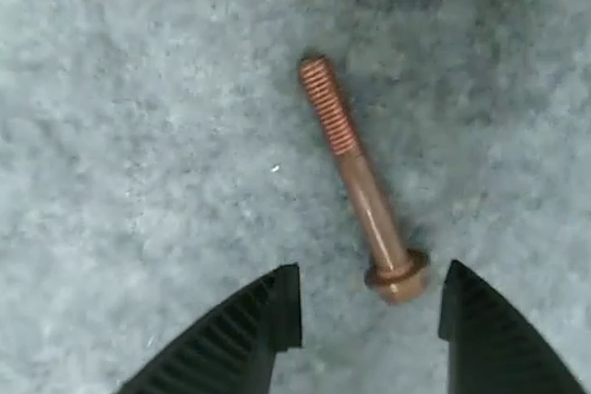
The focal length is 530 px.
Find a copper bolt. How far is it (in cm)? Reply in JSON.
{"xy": [395, 276], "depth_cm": 15.7}
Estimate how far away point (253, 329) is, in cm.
10.8
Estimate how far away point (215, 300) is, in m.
0.172
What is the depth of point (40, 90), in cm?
14.8
